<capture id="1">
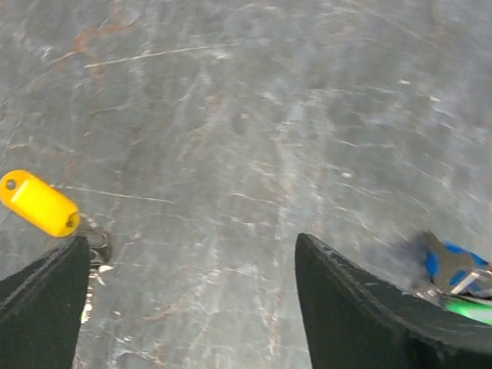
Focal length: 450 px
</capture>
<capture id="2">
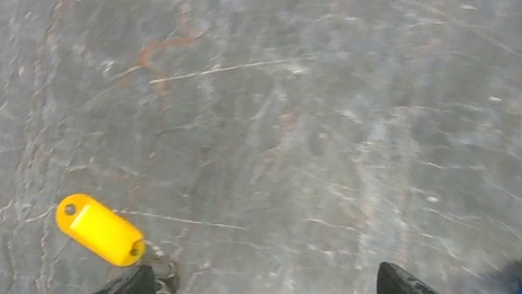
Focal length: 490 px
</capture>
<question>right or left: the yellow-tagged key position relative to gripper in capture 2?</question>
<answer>Left</answer>
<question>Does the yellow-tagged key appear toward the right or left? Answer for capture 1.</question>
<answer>Left</answer>
